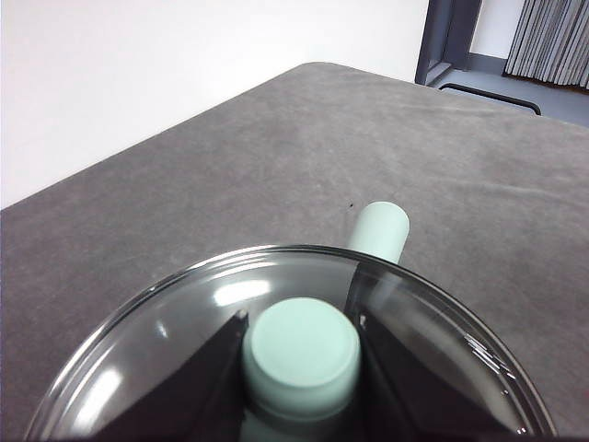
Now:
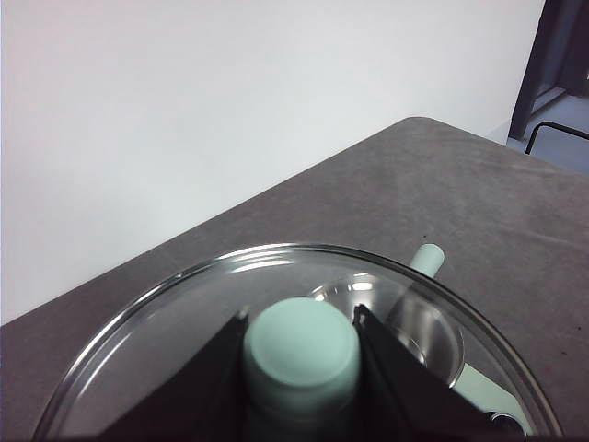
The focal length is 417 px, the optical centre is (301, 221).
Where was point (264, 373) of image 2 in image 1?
moved
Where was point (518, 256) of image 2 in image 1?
[485, 217]
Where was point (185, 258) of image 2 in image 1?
out of view
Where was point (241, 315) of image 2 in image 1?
on the gripper
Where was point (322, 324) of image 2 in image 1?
moved
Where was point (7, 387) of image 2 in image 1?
out of view
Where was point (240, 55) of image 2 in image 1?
out of view
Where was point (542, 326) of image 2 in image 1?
[554, 319]
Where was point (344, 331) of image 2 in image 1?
moved
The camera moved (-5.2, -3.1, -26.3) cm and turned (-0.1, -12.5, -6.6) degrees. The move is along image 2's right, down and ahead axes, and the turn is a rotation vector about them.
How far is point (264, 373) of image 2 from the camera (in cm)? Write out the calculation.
Same point in image 1: it moved, so can't triangulate
Depth ≈ 9.2 cm
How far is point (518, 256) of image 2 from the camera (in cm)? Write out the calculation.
Same point in image 1: (485, 217)
Lens distortion: small
Without the rotation = (485, 217) rotated by (0.1, 12.5, 6.6) degrees = (606, 245)
Shift in x = 606 − 518 = 88 px
Pixels from centre = 606 − 301 = 305 px
Depth = (focal length × move right − pixels from centre × move ahead) / shift = (417 × (-5.2) − 305 × (-26.3)) / 88 = (-2168.4 − (-8021.5)) / 88 = 5853.1 / 88 = 66.5 cm
